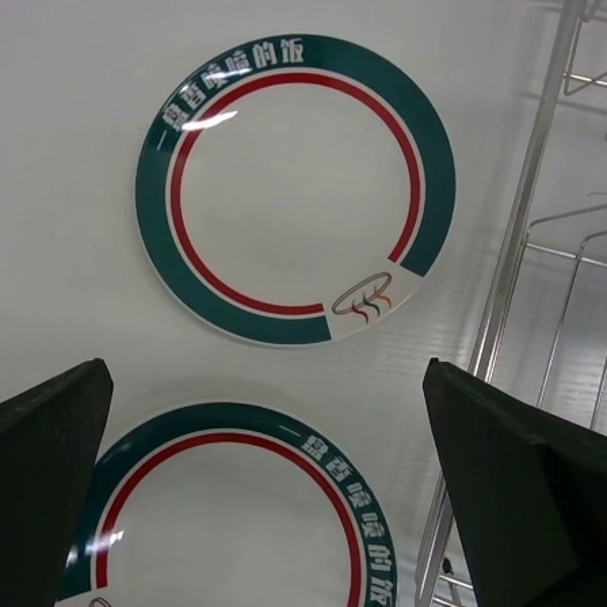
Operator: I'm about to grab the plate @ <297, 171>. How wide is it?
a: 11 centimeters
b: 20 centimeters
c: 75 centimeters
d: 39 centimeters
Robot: b: 20 centimeters
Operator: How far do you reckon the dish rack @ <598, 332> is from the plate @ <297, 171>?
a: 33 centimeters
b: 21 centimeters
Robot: b: 21 centimeters
